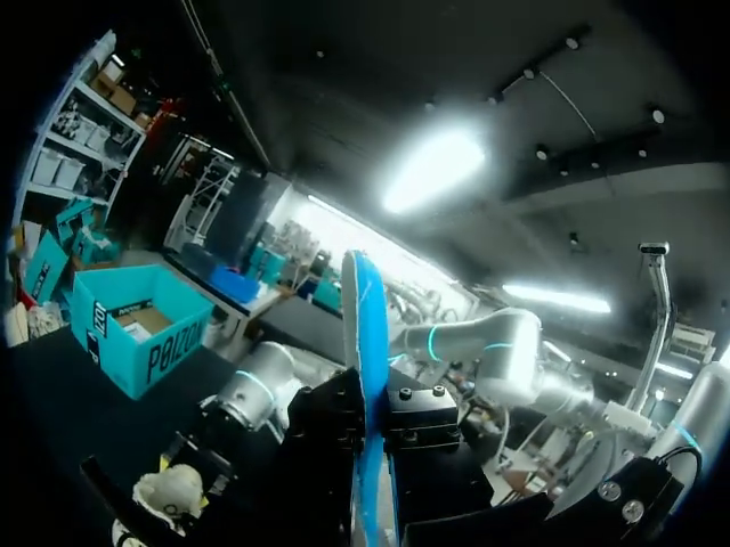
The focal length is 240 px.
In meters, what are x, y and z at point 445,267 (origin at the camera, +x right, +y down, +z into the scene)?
(1.909, -0.359, 6.105)

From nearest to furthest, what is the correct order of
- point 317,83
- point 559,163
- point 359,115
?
point 559,163
point 317,83
point 359,115

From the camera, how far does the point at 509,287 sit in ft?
14.143

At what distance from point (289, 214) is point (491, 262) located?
5.294 m

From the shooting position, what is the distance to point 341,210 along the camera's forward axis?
593.3 cm

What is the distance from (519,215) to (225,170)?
15.808 feet

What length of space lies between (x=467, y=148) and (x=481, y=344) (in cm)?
202.0

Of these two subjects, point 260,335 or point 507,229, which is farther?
point 507,229

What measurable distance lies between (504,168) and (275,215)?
5.623m

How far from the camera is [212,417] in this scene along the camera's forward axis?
0.302 m

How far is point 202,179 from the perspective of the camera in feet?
10.472

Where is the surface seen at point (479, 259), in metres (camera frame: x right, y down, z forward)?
(2.580, -0.523, 5.391)

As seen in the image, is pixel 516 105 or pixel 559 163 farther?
pixel 559 163

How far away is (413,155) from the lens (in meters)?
3.199

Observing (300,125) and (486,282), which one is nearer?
(300,125)

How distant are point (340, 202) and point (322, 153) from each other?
5.489ft

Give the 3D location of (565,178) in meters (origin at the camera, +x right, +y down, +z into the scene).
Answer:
(1.937, -1.032, 1.675)

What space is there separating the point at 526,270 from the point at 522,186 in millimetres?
2860

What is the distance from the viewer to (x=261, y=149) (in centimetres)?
462.0

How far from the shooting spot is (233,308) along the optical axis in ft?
4.117

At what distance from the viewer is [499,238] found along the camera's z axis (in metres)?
4.135

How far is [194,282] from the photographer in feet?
3.981

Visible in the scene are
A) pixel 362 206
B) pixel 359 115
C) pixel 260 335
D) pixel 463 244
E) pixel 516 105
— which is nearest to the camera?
pixel 260 335
